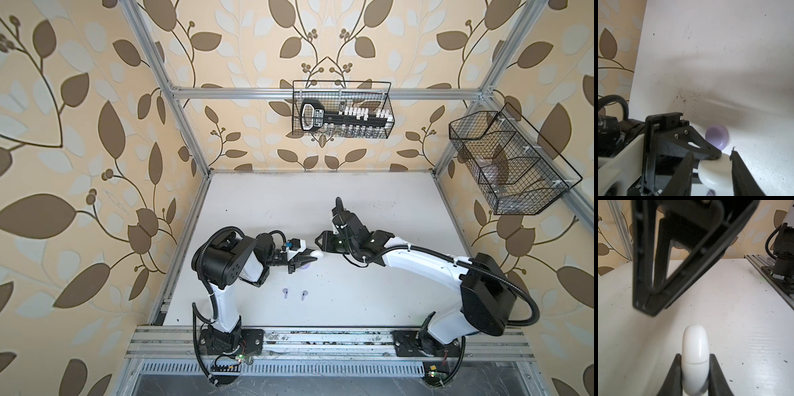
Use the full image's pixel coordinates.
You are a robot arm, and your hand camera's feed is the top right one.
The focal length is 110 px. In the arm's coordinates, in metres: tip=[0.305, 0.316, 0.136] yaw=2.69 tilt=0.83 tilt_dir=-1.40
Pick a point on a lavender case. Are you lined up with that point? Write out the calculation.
Lavender case: pixel (716, 136)
Where the gripper would land if it went straight down: (748, 135)
Offset right in the picture ~ -0.056 m
Offset up in the picture ~ -0.004 m
Picture right, in the arm's axes = (cos(yaw), sin(yaw)) = (cos(2.69), sin(2.69)) = (-0.900, 0.436)
Picture up, in the arm's axes = (-sin(yaw), cos(yaw)) = (-0.436, -0.900)
Move = offset right * picture right + offset up * picture up = -0.056 * (-0.900, 0.436) + (-0.004) * (-0.436, -0.900) = (0.052, -0.021) m
New position = tip + move = (0.305, 0.316) + (0.052, -0.021) = (0.357, 0.295) m
Distance to move = sqrt(0.052**2 + (-0.021)**2) = 0.056 m
Lined up (within 0.02 m)? 0.056 >= 0.02, so no
